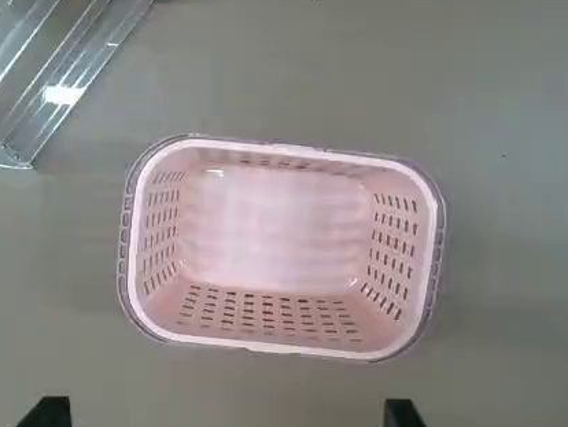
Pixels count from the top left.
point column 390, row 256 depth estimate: 593 millimeters.
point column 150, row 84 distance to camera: 643 millimeters.
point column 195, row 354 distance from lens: 677 millimeters.
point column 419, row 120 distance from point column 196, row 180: 284 millimeters.
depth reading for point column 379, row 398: 700 millimeters.
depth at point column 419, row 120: 671 millimeters.
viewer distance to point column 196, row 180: 648 millimeters.
